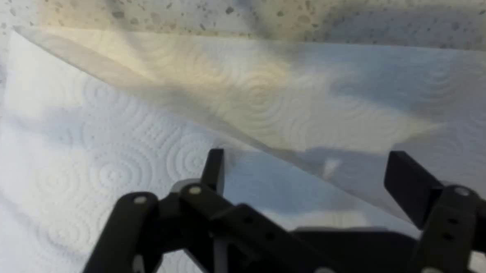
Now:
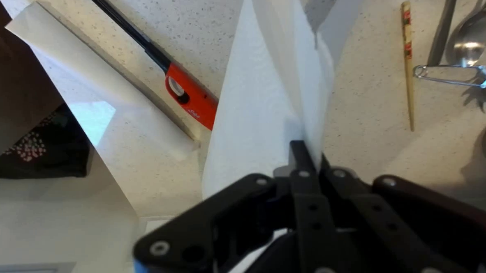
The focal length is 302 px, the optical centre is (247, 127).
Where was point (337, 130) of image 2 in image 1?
out of view
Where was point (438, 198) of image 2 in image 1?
on the gripper
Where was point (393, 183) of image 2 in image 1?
on the gripper
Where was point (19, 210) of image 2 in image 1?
out of view
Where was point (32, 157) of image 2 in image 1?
out of view
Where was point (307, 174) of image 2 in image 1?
on the gripper
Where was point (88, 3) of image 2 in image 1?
out of view
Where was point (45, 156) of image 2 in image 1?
out of view
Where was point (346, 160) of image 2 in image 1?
out of view
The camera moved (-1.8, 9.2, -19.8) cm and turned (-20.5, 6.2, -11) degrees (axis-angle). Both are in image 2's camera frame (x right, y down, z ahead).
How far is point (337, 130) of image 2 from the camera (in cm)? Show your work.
In image 1: out of view, so can't triangulate
Depth by eye ≈ 50.0 cm
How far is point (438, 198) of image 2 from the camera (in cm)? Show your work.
In image 1: it moves with the camera, so can't triangulate
Depth by eye ≈ 10.9 cm
